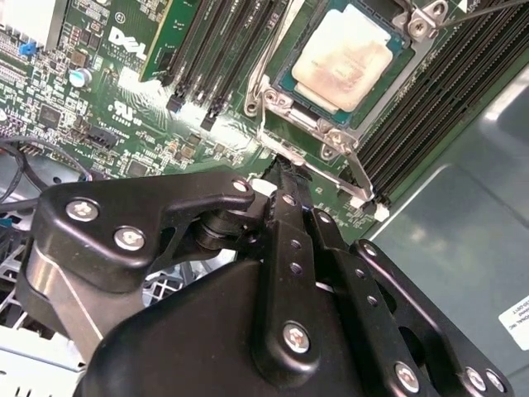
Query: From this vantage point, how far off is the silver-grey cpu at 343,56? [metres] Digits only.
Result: 0.170
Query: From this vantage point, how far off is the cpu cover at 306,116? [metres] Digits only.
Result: 0.190
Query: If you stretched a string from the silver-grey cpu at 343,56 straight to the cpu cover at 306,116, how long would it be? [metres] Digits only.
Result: 0.037
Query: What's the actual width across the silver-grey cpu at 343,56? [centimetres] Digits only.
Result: 4.3
